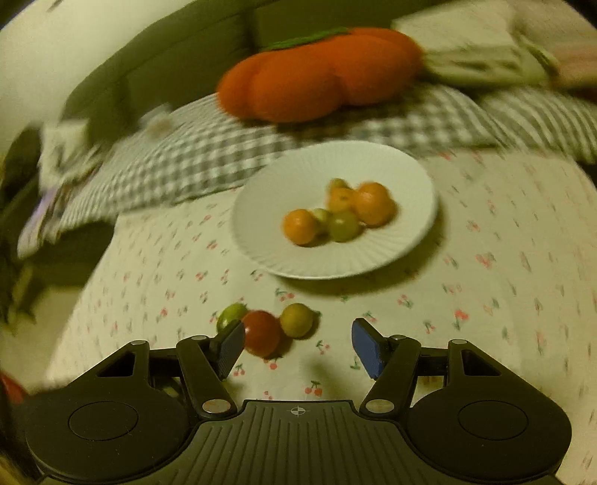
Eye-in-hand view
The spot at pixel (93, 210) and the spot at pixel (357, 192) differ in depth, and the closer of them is the spot at pixel (357, 192).
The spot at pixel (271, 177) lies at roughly 0.336 m from the camera.
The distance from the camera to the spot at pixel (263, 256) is 0.253 m.
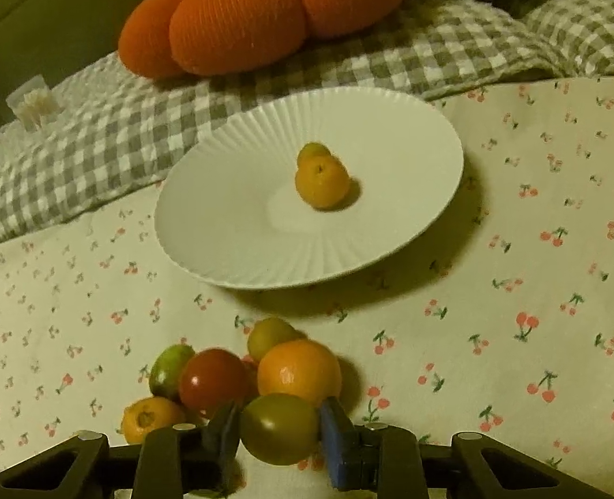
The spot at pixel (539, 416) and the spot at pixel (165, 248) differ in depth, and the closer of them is the spot at pixel (539, 416).
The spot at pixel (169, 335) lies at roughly 0.269 m from the camera.
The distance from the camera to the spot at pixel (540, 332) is 0.194 m.
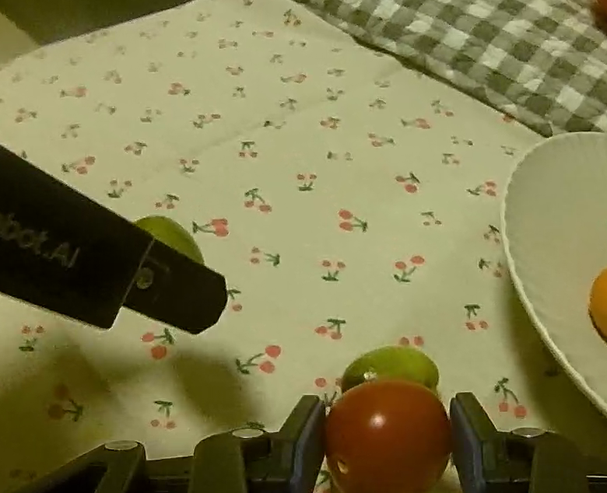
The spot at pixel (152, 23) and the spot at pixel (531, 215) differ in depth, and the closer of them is the spot at pixel (531, 215).
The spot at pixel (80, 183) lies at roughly 0.287 m from the camera.
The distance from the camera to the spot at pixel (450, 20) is 0.391 m.
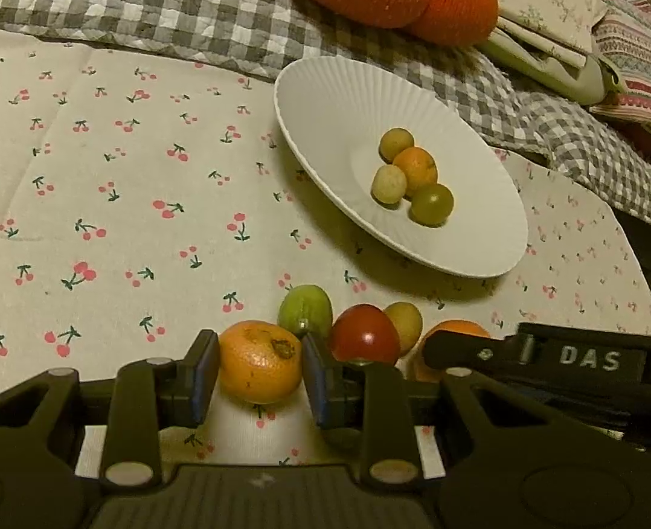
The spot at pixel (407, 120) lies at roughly 0.372 m from the camera.
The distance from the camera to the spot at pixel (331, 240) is 0.276 m.
